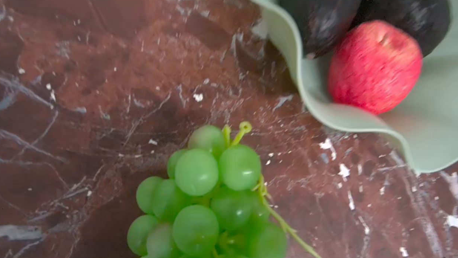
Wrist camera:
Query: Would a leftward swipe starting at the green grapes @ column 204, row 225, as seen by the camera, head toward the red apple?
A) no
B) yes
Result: A
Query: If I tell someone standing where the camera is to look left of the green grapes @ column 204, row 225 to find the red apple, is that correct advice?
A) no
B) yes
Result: A
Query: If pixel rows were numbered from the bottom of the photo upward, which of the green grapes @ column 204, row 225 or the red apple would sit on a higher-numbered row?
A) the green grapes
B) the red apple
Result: B
